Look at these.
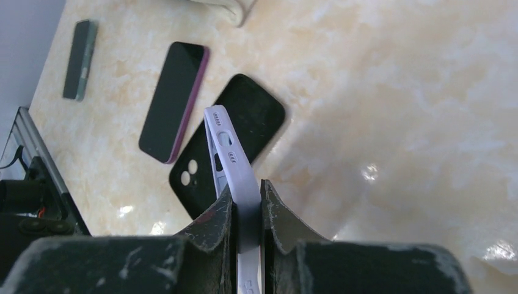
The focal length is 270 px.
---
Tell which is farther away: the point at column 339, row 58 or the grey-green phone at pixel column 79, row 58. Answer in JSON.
{"estimate": "grey-green phone at pixel column 79, row 58"}

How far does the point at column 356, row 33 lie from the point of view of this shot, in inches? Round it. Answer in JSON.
{"estimate_in": 9}

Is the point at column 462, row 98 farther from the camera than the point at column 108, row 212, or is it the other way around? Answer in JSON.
{"estimate": "point at column 108, row 212"}

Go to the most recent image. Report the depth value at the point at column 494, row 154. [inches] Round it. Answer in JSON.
{"estimate_in": 6}

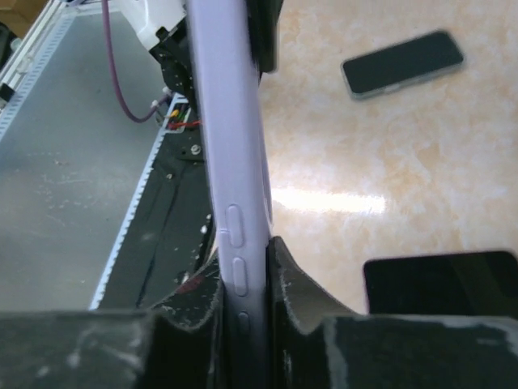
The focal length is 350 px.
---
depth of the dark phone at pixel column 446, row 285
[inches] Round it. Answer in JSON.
{"estimate_in": 13}

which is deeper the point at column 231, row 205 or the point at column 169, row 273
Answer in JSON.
{"estimate": "point at column 169, row 273"}

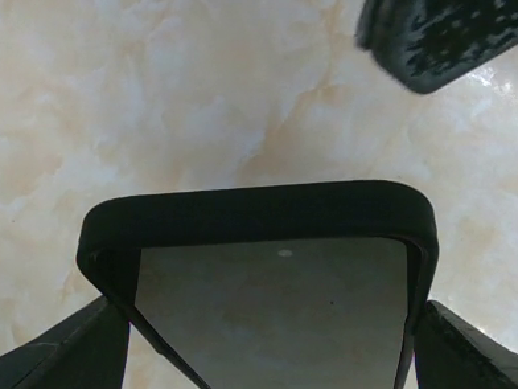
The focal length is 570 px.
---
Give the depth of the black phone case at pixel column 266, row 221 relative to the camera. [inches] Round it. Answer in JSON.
{"estimate_in": 4}

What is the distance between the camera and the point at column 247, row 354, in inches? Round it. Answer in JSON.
{"estimate_in": 6}

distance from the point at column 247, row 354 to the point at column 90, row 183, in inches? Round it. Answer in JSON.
{"estimate_in": 5}

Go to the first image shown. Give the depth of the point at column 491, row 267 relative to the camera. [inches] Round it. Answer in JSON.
{"estimate_in": 6}

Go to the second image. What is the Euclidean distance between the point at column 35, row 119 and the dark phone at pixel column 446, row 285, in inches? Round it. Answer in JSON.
{"estimate_in": 28}

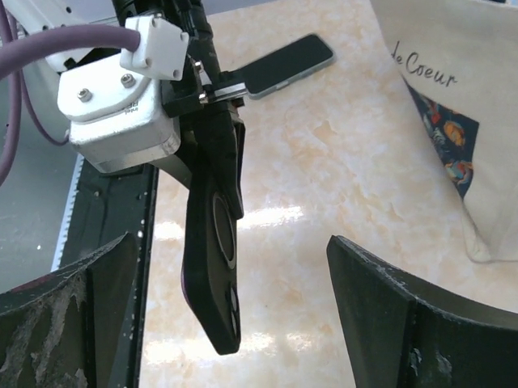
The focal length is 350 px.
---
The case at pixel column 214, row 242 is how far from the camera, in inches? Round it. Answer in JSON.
{"estimate_in": 8}

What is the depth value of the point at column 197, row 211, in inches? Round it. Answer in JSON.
{"estimate_in": 8}

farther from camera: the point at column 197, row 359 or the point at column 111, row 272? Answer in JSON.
{"estimate": "point at column 197, row 359"}

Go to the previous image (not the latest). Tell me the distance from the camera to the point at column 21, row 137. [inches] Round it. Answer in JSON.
{"estimate_in": 10}

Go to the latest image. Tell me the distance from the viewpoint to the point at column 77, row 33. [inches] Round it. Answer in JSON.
{"estimate_in": 4}

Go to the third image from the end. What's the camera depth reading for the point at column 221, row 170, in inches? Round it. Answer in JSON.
{"estimate_in": 3}

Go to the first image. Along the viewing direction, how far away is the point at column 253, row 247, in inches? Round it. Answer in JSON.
{"estimate_in": 4}

